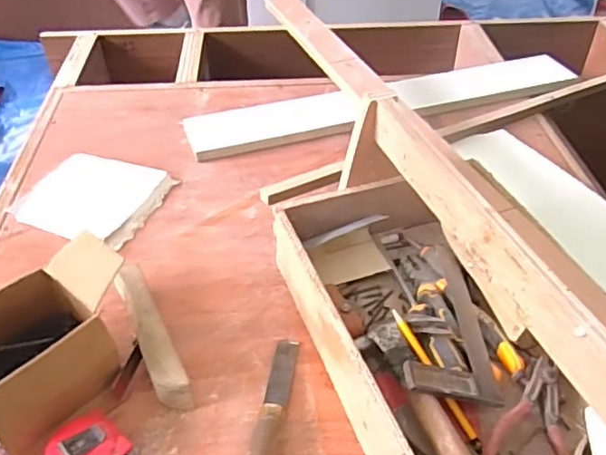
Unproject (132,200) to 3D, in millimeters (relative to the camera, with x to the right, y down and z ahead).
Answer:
(-228, -36, 793)

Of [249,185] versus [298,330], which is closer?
[298,330]

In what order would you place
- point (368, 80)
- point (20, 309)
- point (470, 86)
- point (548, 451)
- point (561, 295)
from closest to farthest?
1. point (561, 295)
2. point (548, 451)
3. point (20, 309)
4. point (368, 80)
5. point (470, 86)

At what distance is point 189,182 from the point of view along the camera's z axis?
0.838 metres

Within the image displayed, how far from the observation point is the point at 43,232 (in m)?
0.768

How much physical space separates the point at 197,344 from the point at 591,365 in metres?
0.394

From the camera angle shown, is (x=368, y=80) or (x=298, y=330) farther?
(x=368, y=80)

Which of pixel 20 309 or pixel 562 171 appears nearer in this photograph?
pixel 20 309

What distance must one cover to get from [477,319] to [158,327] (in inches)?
12.84

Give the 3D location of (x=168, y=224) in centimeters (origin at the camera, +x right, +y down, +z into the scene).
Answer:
(-17.5, -0.4, 77.1)

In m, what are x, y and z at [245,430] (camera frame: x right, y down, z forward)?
(-0.054, 0.194, 0.561)

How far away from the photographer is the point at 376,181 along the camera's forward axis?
69.0 centimetres

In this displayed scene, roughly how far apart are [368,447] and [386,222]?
0.316 m

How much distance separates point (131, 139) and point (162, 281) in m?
0.310

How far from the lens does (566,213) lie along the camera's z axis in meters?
0.787

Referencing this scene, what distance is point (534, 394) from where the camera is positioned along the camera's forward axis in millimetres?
549

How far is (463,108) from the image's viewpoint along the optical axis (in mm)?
953

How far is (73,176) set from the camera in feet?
2.677

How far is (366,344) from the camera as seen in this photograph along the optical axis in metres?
0.584

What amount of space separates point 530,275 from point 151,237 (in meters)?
0.483

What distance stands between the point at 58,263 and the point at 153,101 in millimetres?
496

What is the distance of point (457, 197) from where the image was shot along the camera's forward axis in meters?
0.507

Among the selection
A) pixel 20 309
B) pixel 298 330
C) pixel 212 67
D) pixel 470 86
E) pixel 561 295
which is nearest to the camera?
pixel 561 295
